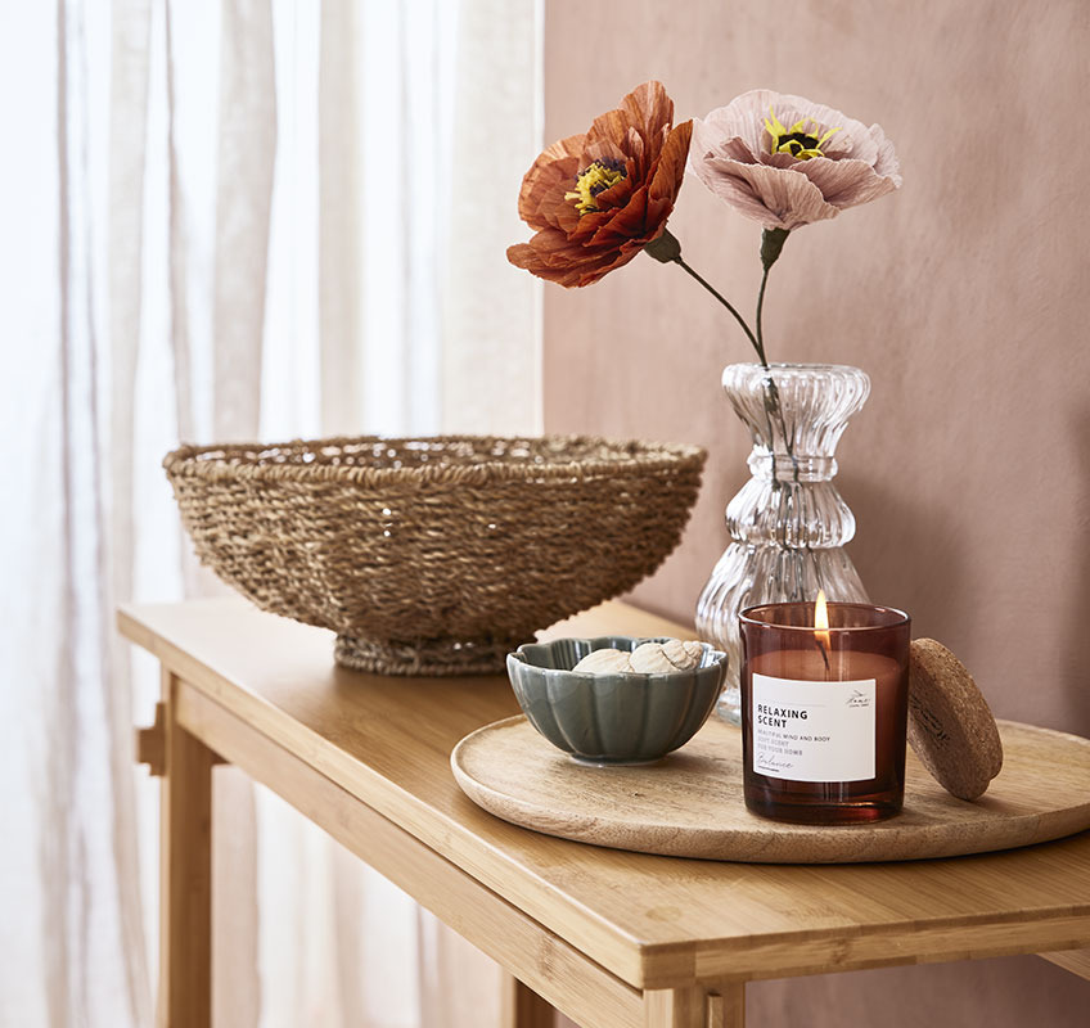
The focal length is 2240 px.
What's the camera's distance to the clear glass vase at (x=784, y=503)? (Unit: cm) -> 122 centimetres
distance camera the lit candle
(Unit: cm) -> 99 centimetres
The lit candle: how wide? (Unit: cm) -> 7 centimetres
Estimate the actual length of the lit candle. (Unit: cm) -> 10 centimetres
Which object, the green ceramic bowl or the woven seagrass basket, has more distance to the camera? -> the woven seagrass basket
